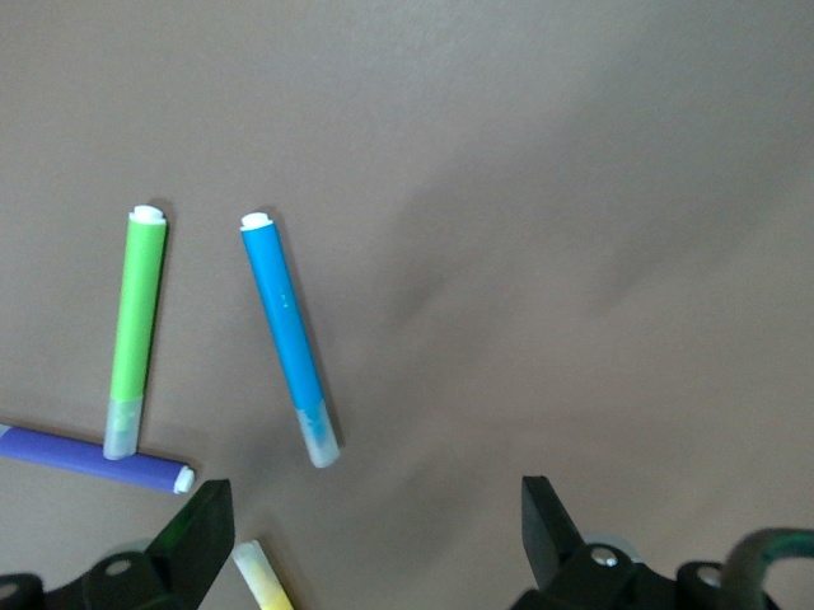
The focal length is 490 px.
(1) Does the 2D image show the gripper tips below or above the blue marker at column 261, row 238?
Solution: below
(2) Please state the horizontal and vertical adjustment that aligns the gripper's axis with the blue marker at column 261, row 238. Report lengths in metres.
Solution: 0.055 m to the left, 0.083 m up
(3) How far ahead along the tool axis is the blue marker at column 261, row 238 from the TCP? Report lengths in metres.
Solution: about 0.068 m
